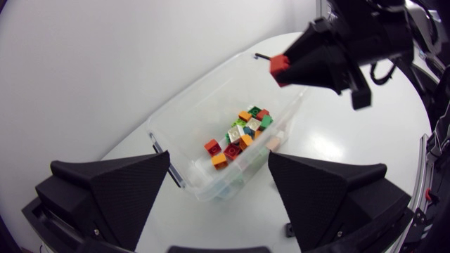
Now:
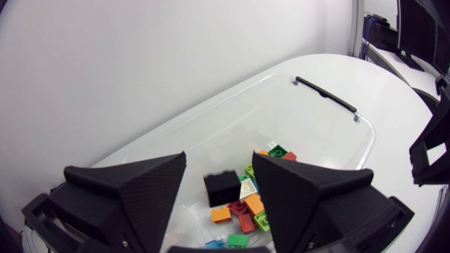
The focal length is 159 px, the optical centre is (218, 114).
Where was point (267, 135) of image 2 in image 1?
[244, 101]
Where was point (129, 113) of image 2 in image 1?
[132, 103]
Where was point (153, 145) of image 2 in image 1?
[167, 109]
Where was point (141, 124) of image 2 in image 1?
[144, 111]
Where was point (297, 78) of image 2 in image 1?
[256, 54]
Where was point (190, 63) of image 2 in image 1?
[178, 55]
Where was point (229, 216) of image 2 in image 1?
[225, 159]
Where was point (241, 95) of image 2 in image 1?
[220, 71]
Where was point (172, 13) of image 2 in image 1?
[159, 17]
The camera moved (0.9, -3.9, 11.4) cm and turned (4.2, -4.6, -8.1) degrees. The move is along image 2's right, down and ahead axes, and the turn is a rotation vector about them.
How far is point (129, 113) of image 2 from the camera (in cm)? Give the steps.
Match in image 1: (132, 103)
Lens distortion: too large to triangulate
Depth by eye ~ 42.1 cm
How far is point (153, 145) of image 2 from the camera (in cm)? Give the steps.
Match in image 1: (167, 109)
Lens distortion: too large to triangulate
Depth by eye ~ 18.6 cm
